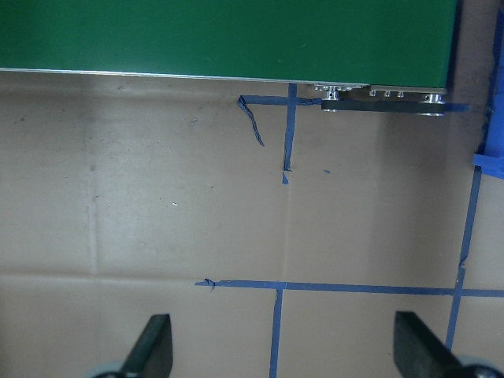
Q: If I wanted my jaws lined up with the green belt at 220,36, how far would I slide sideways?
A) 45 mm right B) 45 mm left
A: B
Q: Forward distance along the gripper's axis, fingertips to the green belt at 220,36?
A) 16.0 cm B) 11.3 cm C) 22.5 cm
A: C
